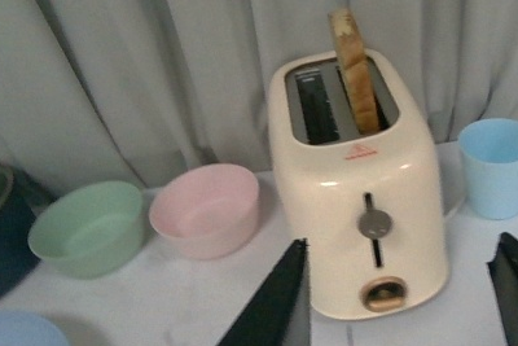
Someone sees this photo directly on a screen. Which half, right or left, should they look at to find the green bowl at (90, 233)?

Left

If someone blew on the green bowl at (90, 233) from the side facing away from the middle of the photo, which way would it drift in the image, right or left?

Right

